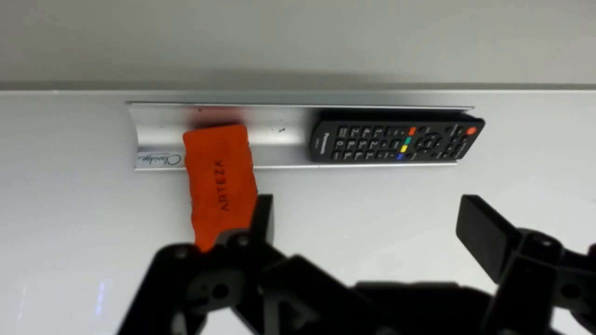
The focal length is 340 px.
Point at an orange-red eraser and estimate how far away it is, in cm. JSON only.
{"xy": [221, 177], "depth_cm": 26.0}
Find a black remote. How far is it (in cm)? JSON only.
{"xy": [396, 139], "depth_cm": 31.4}
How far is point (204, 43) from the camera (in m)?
0.279
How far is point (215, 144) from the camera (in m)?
0.265
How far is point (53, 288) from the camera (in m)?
0.312
